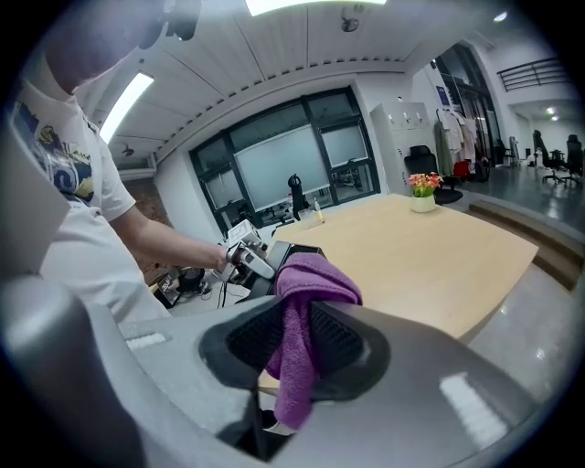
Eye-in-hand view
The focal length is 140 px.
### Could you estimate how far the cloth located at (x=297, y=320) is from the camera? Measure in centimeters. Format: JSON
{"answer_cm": 9.7}

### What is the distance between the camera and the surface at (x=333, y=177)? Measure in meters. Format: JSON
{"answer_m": 2.423}

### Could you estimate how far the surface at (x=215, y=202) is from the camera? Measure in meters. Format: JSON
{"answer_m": 2.679}

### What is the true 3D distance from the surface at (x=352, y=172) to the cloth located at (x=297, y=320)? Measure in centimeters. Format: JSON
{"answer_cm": 281.3}

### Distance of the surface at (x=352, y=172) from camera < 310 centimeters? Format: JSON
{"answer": true}

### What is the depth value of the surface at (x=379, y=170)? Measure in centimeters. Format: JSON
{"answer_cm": 208.0}

